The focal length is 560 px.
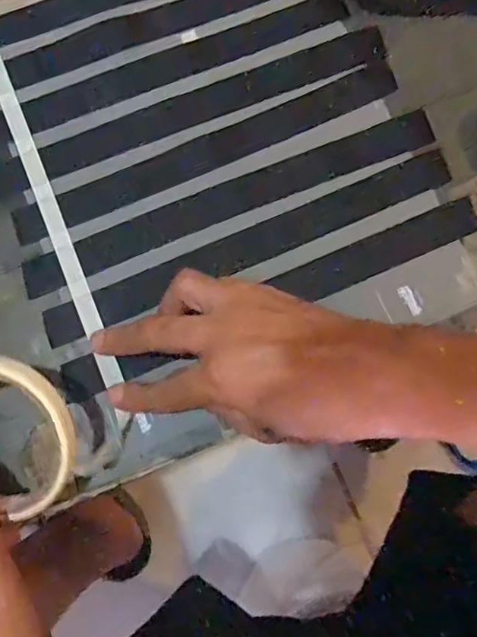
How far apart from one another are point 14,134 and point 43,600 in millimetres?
458

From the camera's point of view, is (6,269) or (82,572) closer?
(6,269)

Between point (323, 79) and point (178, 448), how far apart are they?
0.275 m

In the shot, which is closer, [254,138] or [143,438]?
[143,438]

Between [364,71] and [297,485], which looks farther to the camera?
[297,485]

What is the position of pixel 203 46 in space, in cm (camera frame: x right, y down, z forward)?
(-2.5, -20.0, 39.4)

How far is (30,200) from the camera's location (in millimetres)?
364

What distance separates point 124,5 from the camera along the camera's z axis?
0.389m

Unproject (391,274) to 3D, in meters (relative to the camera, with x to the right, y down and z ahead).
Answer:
(0.099, -0.030, 0.382)

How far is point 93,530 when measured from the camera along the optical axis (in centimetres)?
64.7

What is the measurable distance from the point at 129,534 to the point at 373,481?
1.013ft

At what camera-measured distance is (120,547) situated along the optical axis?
66.4 centimetres

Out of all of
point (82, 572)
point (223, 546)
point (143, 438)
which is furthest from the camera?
point (223, 546)

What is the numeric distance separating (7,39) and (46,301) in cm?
19.5

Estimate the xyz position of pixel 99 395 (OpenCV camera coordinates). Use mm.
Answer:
(-88, 48, 355)

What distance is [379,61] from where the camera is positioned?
399mm

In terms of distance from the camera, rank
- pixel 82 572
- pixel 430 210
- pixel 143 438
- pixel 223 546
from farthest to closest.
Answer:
pixel 223 546 → pixel 82 572 → pixel 430 210 → pixel 143 438

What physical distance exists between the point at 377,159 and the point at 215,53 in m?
0.140

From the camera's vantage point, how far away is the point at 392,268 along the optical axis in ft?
1.252

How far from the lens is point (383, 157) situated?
0.399 metres

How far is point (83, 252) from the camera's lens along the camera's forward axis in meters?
0.393

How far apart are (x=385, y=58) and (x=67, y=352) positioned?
0.303 meters

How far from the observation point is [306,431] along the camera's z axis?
293 mm
